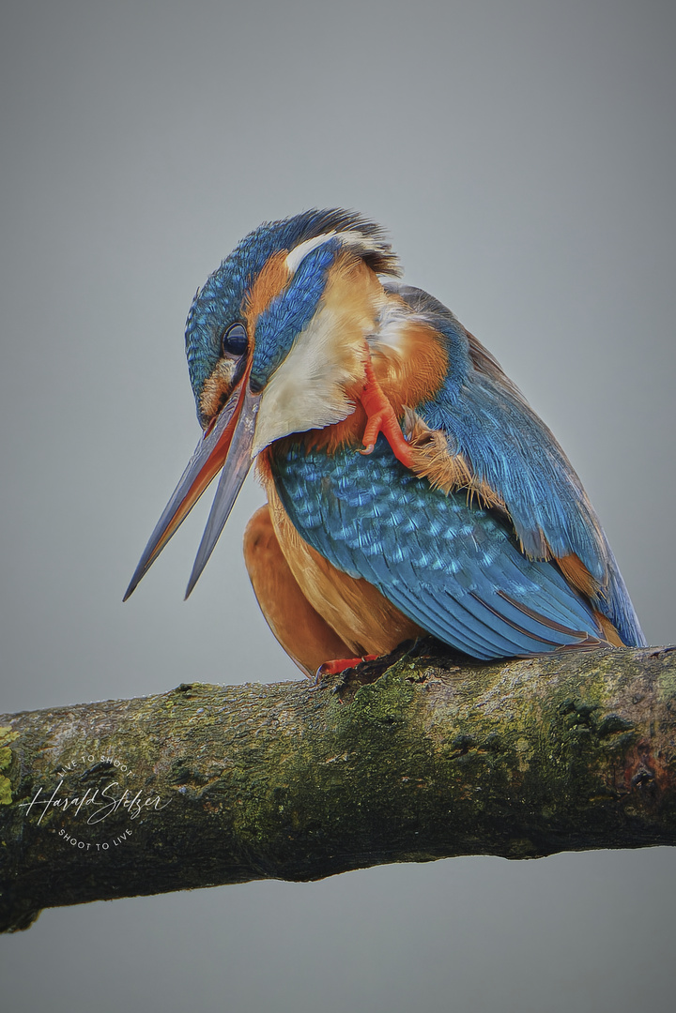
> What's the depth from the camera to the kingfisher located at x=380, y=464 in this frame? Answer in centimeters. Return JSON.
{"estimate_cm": 20.0}
